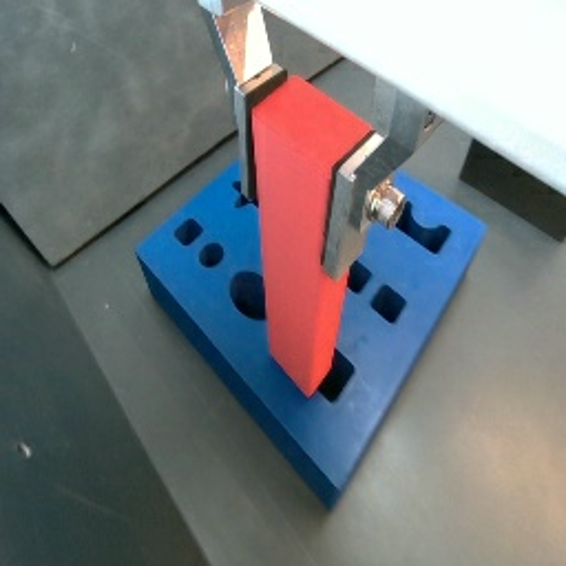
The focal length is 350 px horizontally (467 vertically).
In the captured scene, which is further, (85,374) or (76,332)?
(76,332)

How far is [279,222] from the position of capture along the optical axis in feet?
0.493

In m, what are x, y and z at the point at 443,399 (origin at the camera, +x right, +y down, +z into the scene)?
(0.139, 0.071, 0.287)

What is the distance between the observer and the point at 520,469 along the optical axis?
10.17 inches

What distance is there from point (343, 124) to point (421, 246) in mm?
206

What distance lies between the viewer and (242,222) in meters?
0.323

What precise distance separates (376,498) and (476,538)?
0.068 m

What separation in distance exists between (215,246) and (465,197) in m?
0.294

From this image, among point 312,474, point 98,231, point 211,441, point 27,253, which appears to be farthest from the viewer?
point 98,231

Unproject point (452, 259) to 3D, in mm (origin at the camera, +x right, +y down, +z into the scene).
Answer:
(150, -16, 293)

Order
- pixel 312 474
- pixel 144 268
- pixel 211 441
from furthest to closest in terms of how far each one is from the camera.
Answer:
pixel 144 268
pixel 211 441
pixel 312 474

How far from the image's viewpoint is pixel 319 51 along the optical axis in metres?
0.534

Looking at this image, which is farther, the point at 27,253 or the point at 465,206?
the point at 465,206

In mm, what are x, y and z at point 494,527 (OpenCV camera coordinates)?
(153, 128, 241)

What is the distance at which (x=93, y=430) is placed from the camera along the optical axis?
232mm

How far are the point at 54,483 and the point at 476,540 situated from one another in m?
0.264

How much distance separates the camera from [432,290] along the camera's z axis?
10.99 inches

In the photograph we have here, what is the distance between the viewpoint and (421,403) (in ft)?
0.937

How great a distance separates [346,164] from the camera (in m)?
0.113

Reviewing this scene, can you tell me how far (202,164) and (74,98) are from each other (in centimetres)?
14.9

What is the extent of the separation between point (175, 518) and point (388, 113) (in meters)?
0.238

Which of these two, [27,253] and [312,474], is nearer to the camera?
[312,474]

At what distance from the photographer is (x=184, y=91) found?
432mm
